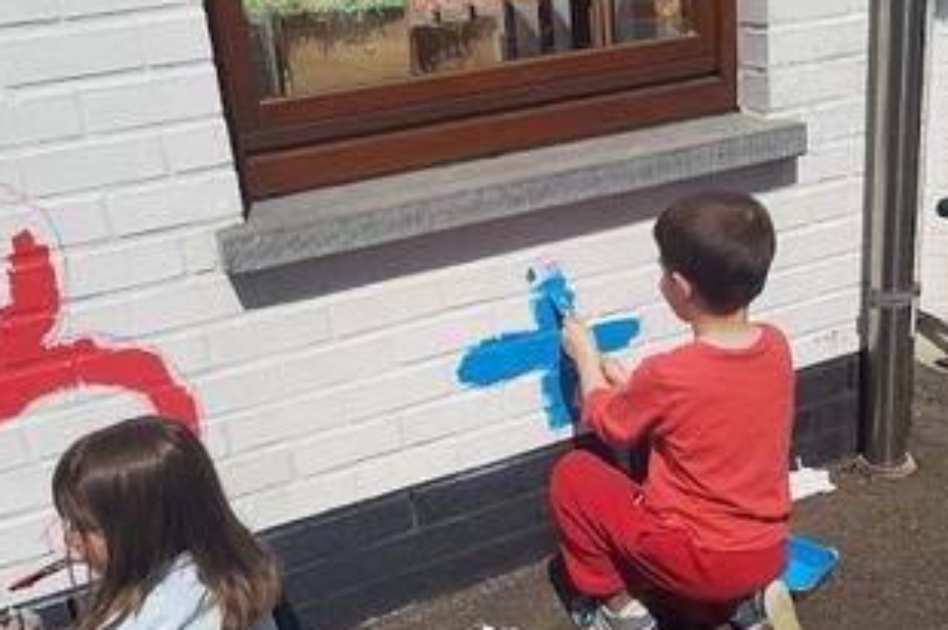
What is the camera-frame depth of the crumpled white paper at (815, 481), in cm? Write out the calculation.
Edge pixels: (790, 485), (835, 485)
True span across the view ~ 14.6 cm
Span in pixels = 835 - 790 = 45 px
Focal length ~ 1210 px
Distance = focal length * true span / span in pixels = 1210 * 14.6 / 45 = 392.6 cm
